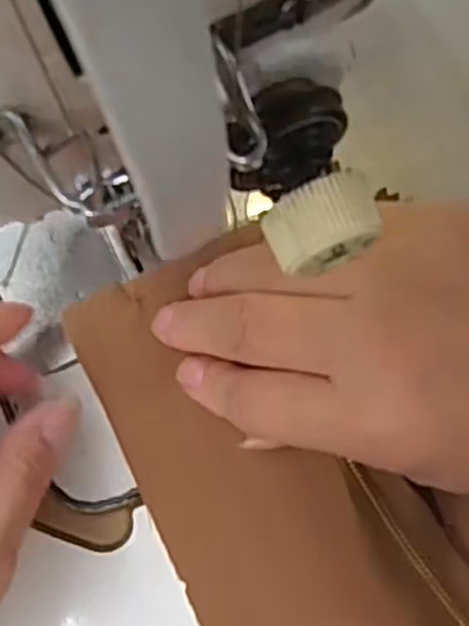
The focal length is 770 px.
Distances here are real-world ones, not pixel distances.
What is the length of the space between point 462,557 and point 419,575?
0.016m

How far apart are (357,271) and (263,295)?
0.091 feet

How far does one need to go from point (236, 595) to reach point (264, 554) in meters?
0.017

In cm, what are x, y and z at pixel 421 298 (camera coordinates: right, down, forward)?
(4.7, -0.3, 19.8)

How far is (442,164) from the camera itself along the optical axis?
278 mm

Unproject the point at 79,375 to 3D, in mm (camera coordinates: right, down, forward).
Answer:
(-55, 23, 270)

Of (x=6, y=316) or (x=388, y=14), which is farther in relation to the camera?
(x=388, y=14)

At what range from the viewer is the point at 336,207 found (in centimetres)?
14.0

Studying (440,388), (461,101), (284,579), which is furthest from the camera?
(461,101)

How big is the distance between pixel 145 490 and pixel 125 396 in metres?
0.033

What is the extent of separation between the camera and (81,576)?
252 millimetres

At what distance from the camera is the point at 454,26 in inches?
11.45

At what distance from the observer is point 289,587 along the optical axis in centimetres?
24.6

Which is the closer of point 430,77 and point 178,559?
point 178,559

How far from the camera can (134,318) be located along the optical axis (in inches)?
10.60

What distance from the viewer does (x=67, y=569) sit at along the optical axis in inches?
9.96

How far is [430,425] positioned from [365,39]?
6.13 inches

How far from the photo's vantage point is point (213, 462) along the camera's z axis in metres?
0.257

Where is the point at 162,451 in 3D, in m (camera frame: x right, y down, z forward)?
(-0.025, 0.048, 0.260)

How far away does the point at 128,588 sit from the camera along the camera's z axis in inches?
9.88

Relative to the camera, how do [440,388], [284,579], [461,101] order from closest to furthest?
[440,388]
[284,579]
[461,101]

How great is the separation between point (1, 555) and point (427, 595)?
132 millimetres
